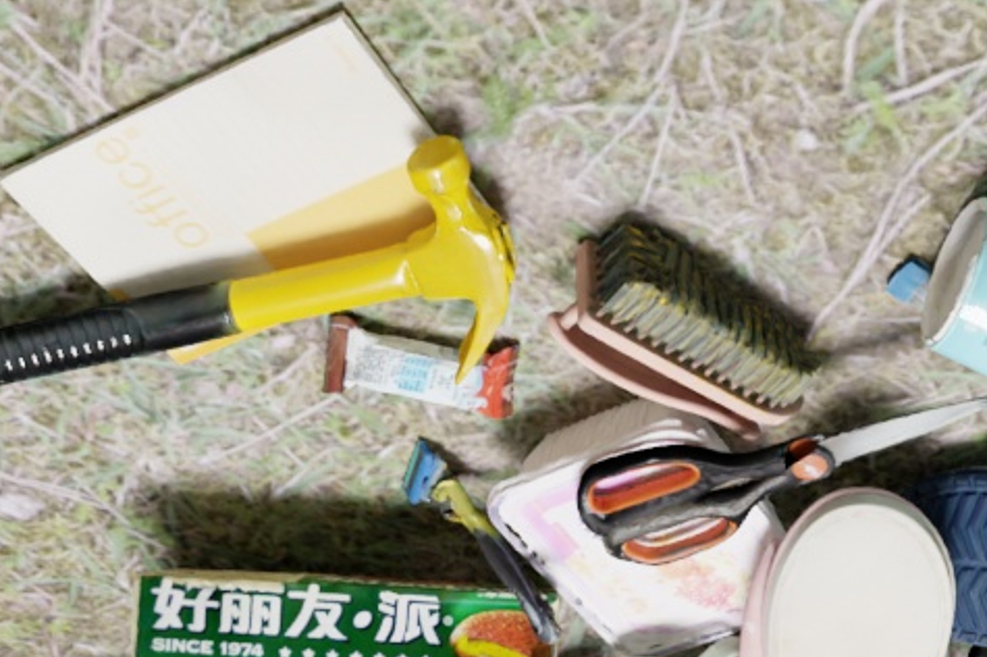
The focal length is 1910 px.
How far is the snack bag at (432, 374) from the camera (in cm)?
102.5
